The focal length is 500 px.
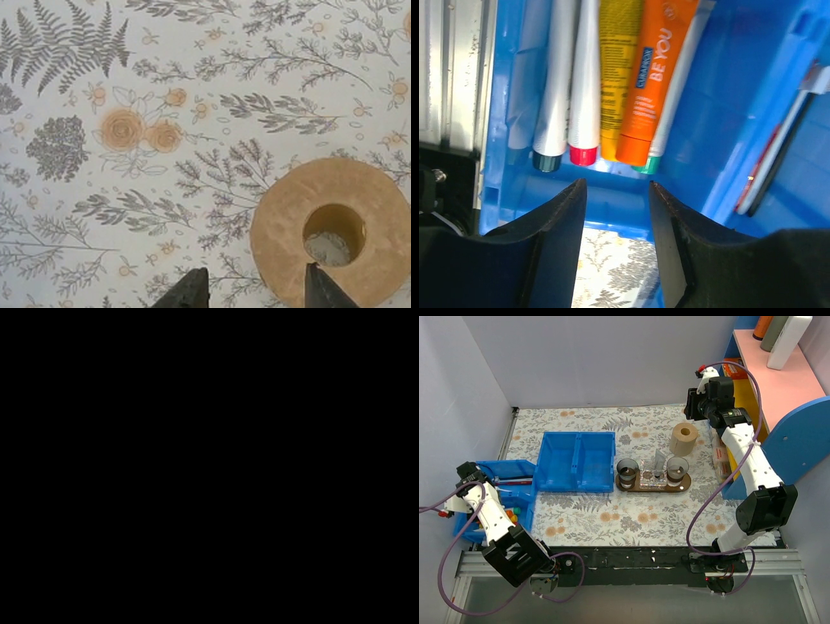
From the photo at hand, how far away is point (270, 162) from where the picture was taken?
43.8cm

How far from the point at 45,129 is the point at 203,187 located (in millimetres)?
159

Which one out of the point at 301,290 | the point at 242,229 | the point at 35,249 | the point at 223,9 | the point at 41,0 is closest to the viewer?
the point at 301,290

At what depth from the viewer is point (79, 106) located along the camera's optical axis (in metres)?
0.49

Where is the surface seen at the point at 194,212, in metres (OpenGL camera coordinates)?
(-0.008, -0.051, -0.437)

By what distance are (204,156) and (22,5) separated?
0.24m

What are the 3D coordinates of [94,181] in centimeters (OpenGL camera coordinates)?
(-9.8, -2.6, -46.2)

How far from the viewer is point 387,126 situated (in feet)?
1.41

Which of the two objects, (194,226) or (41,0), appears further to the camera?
(41,0)

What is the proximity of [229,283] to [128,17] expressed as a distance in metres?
0.27

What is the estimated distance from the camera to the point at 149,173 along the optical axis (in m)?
0.46

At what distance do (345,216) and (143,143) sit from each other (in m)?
0.21

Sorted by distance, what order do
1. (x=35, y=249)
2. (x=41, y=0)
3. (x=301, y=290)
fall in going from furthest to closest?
(x=41, y=0)
(x=35, y=249)
(x=301, y=290)

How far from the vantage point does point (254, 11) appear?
48.5 centimetres

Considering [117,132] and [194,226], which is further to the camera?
[117,132]

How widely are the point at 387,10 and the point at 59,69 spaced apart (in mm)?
310

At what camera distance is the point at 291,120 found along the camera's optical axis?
446mm

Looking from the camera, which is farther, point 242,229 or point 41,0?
point 41,0

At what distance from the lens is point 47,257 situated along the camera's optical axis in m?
0.45

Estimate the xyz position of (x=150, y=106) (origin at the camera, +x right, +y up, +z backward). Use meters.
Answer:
(-0.049, 0.042, -0.474)

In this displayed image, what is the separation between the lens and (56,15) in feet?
1.71

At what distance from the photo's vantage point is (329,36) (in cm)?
46.4

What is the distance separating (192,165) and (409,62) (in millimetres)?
214
